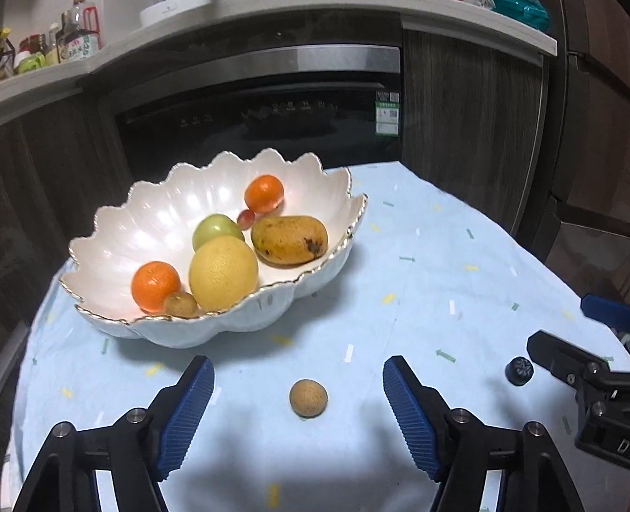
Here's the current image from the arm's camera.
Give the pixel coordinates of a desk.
(x=440, y=267)
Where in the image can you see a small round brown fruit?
(x=309, y=397)
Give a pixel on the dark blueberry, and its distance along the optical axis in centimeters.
(x=519, y=371), 14.7 centimetres
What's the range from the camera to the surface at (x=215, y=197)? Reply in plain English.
Its depth is about 33.7 centimetres.
